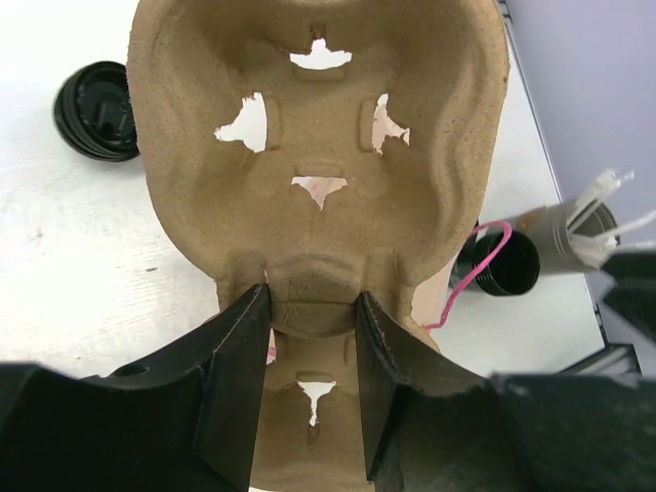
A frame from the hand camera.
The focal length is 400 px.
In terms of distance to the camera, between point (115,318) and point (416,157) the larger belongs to point (115,318).
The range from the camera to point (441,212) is 5 in.
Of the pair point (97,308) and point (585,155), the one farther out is point (585,155).
